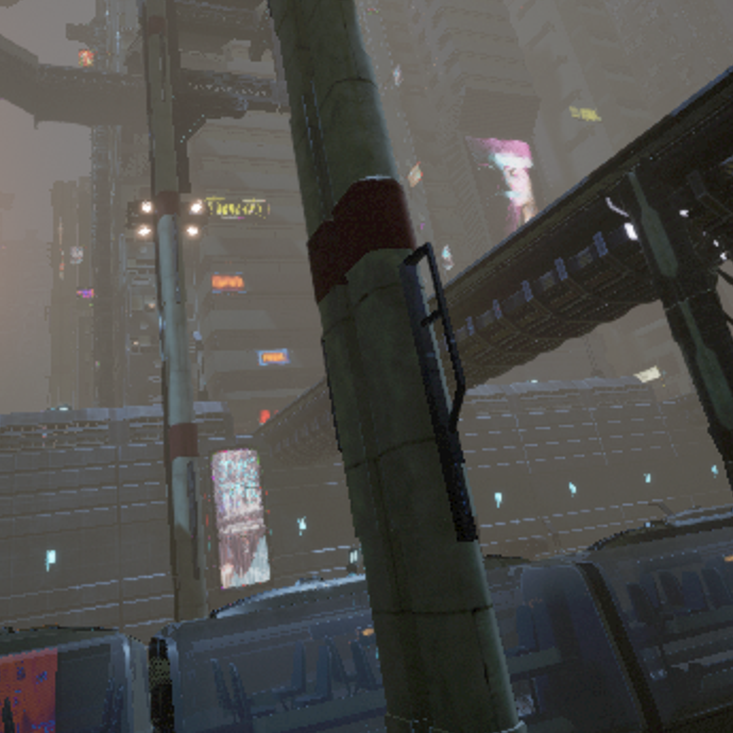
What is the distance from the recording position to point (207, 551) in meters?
34.8

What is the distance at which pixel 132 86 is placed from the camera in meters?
45.6

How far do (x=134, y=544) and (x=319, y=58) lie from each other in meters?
28.5

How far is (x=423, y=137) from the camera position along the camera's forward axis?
226 feet

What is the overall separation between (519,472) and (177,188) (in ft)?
91.0

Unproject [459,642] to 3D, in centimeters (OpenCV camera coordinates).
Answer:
(95, 285, 809)

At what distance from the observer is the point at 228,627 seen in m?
34.2

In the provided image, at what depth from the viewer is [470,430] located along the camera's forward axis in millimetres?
43049

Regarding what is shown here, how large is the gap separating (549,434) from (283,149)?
30353 mm

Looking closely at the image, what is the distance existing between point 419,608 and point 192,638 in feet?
49.4

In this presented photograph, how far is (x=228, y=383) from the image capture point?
4776 cm

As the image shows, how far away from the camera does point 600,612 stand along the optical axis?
1412cm

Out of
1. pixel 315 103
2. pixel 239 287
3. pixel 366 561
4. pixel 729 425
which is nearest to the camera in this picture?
pixel 366 561

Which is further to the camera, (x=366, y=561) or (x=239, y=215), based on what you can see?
(x=239, y=215)

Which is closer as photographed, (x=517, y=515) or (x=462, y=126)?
(x=517, y=515)

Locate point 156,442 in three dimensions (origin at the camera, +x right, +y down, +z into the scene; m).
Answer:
(-10.76, 3.67, 34.88)

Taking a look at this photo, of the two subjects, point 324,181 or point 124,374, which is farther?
point 124,374

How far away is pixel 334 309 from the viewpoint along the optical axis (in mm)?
10211

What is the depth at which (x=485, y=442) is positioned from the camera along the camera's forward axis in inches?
1703

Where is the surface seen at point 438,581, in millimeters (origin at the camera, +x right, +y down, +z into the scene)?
(754, 2286, 8242)

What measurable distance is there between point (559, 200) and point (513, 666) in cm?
932

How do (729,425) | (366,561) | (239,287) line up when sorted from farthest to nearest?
(239,287) > (729,425) > (366,561)

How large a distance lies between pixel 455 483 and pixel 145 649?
94.0 ft
